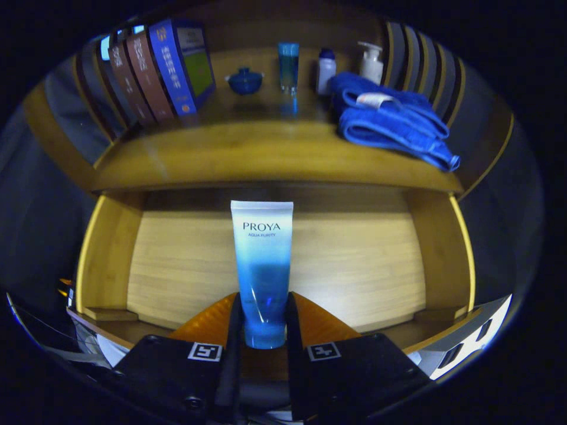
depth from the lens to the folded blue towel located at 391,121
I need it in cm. 17.9
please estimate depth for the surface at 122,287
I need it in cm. 21.9
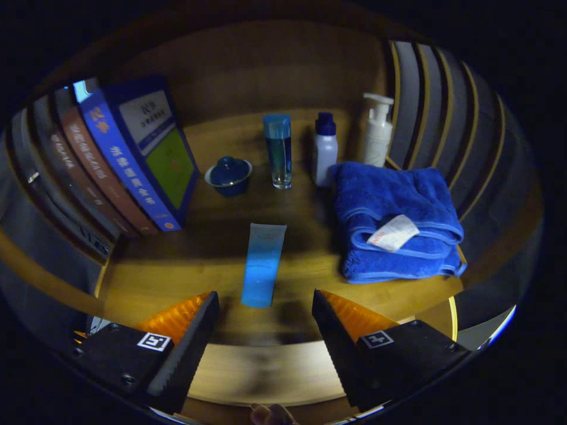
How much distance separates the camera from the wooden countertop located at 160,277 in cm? 20.4
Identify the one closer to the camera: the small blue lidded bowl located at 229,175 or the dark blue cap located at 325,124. dark blue cap
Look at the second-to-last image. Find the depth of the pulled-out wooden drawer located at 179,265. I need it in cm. 25.6
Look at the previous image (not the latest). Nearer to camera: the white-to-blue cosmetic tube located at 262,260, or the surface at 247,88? white-to-blue cosmetic tube located at 262,260
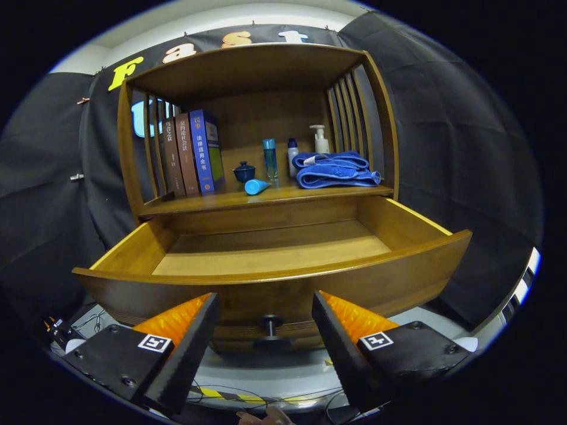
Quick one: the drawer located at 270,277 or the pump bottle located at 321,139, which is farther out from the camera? pump bottle
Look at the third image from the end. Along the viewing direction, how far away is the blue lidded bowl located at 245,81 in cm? 26.6
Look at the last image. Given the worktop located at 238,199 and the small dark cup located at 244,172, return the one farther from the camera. small dark cup
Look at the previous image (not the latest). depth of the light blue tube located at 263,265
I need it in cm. 21.5
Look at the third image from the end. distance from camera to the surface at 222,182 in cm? 18.9
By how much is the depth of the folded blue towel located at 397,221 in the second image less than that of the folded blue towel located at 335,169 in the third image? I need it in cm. 21.5
